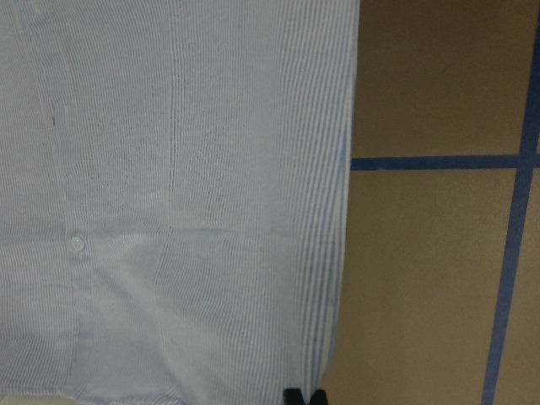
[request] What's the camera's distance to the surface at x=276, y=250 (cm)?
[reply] 21.7 centimetres
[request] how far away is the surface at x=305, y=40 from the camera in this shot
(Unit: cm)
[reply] 20.5 centimetres
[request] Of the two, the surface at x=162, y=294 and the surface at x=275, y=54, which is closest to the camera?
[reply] the surface at x=275, y=54
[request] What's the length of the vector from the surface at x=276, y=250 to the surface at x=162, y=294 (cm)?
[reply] 9.1 centimetres
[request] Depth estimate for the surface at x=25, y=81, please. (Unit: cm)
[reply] 26.7 centimetres
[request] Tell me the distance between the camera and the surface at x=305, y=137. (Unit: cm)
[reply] 20.7 centimetres
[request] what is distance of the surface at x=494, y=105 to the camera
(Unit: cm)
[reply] 25.0 centimetres
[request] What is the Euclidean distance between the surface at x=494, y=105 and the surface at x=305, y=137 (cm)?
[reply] 13.6 centimetres
